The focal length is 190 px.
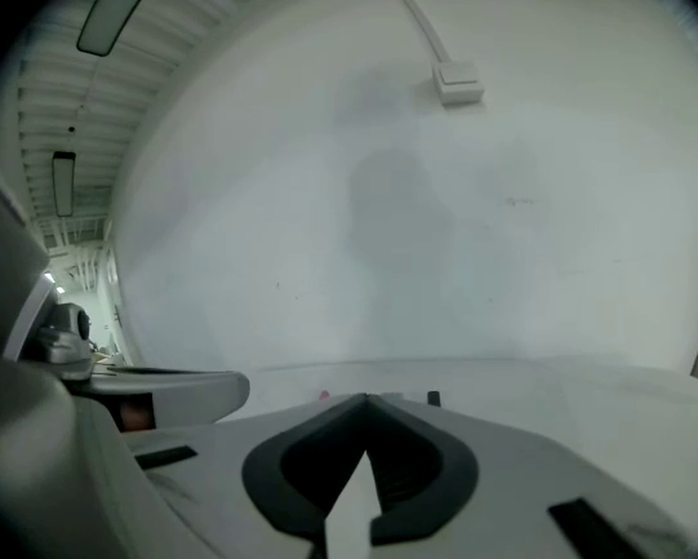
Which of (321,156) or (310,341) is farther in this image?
(310,341)

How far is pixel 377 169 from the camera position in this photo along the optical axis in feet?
1.153

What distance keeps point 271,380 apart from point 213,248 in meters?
0.448

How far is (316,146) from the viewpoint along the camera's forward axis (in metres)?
0.385

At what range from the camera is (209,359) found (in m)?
0.667

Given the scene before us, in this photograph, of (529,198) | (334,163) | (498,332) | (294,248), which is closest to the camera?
(529,198)

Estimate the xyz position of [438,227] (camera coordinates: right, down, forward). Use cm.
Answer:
(16.5, -9.9, 33.7)

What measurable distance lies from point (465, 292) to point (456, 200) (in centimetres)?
17.7

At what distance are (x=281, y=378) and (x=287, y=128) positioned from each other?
23.33 inches

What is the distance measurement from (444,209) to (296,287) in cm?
37.2

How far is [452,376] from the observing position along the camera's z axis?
0.308 meters

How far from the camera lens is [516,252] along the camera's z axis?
0.929 ft

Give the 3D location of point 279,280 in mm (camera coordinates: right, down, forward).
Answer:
(-179, 2, 492)

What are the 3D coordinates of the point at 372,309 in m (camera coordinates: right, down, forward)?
(0.050, 0.065, 0.419)

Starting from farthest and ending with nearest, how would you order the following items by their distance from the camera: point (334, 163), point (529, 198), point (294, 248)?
point (294, 248), point (334, 163), point (529, 198)

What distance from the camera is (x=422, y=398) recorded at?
274mm

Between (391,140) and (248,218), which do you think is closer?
(391,140)

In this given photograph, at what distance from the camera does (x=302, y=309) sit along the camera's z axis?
480 mm

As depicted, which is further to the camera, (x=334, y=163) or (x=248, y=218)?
(x=248, y=218)

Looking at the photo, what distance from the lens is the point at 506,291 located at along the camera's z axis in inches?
12.14

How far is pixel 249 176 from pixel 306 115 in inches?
8.45

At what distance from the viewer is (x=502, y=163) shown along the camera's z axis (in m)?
0.253

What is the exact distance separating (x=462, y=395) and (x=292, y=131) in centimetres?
64.7
